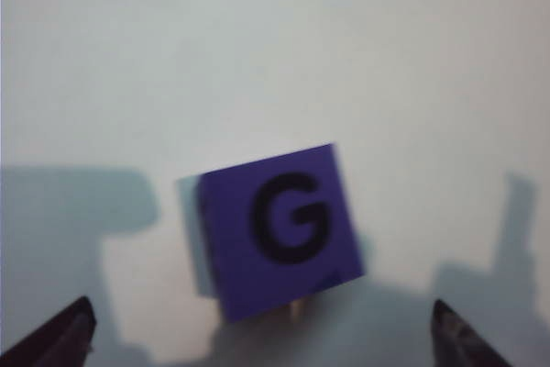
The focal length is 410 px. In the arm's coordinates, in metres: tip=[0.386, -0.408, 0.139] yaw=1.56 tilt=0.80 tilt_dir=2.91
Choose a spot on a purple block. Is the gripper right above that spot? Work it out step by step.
Purple block: at (281, 243)
Going straight down, the gripper lands at: (240, 298)
Gap right in the picture ≈ 0.013 m
Gap up in the picture ≈ 0.018 m
Picture right, in the arm's axes = (cos(yaw), sin(yaw)) = (cos(1.56), sin(1.56)) = (0.011, 1.000)
Picture up, in the arm's axes = (-sin(yaw), cos(yaw)) = (-1.000, 0.011)
Move = gap right × picture right + gap up × picture up = 0.013 × (0.011, 1.000) + 0.018 × (-1.000, 0.011) = (-0.018, 0.013) m
Target = tip + move = (0.386, -0.408) + (-0.018, 0.013) = (0.368, -0.395) m
Distance to move = √((-0.018)² + 0.013²) = 0.022 m
Lined up (within 0.02 m)? 0.022 ≥ 0.02, so no
